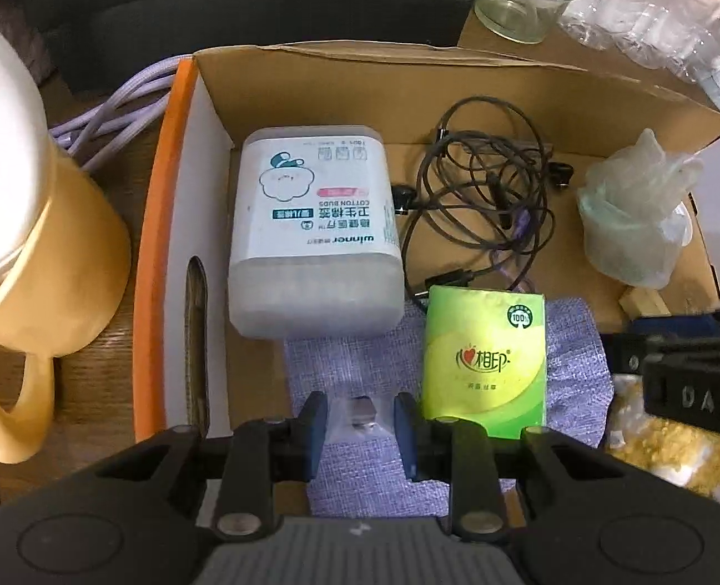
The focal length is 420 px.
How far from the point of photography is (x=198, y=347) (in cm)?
14.4

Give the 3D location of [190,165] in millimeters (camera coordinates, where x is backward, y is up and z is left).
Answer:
(-143, 48, 64)

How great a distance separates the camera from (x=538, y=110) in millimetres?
188

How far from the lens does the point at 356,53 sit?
0.500 feet

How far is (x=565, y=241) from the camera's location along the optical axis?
0.21 meters

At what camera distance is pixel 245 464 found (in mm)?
76

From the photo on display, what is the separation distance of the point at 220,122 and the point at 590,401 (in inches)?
8.34

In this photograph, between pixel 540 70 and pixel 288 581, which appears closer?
pixel 288 581

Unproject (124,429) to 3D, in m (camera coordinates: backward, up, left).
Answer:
(-0.166, -0.064, 0.112)

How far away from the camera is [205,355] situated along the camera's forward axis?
0.15 metres

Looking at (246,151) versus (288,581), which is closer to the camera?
(288,581)

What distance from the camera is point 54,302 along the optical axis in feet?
0.44

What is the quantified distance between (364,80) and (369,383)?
13.2 cm

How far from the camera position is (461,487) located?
69 mm

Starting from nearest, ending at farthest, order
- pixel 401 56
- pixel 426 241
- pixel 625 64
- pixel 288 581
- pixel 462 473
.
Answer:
pixel 288 581, pixel 462 473, pixel 401 56, pixel 426 241, pixel 625 64

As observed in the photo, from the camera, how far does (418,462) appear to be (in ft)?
0.30

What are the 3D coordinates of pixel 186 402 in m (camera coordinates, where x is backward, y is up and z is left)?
(-0.127, -0.036, 0.058)

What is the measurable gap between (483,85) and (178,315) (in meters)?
0.16

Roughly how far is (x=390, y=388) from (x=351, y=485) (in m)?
0.04

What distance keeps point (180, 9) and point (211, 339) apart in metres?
0.18

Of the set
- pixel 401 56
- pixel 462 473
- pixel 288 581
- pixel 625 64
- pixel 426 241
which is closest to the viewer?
pixel 288 581

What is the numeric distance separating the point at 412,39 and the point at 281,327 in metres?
0.18

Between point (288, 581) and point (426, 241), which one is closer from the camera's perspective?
point (288, 581)
